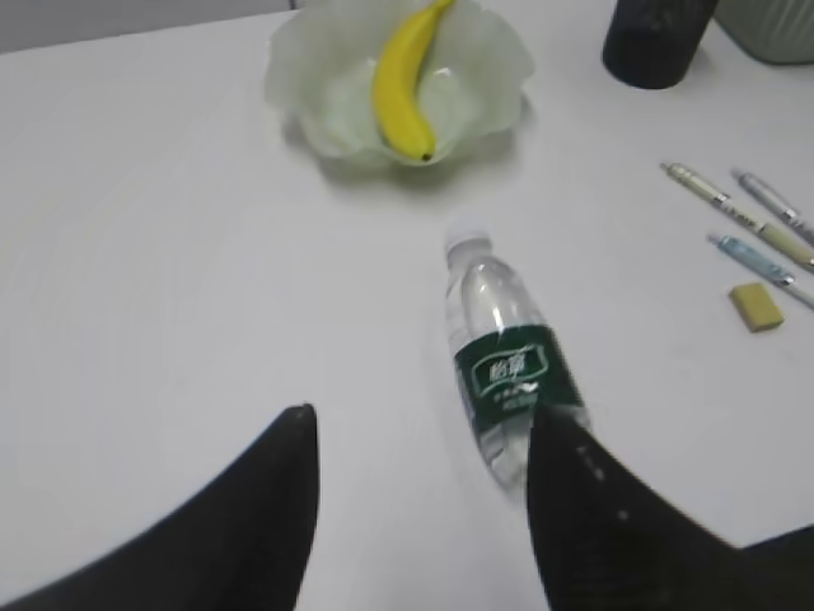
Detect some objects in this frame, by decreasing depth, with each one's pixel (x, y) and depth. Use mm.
1. gray plastic basket: [770, 31]; 560 mm
2. white bowl: [323, 59]; 540 mm
3. black cup: [650, 43]; 534 mm
4. pen: [686, 177]; 497 mm
5. pen: [753, 185]; 494 mm
6. yellow banana: [400, 119]; 470 mm
7. pen: [735, 248]; 459 mm
8. yellow eraser: [753, 303]; 429 mm
9. clear plastic bottle: [510, 364]; 359 mm

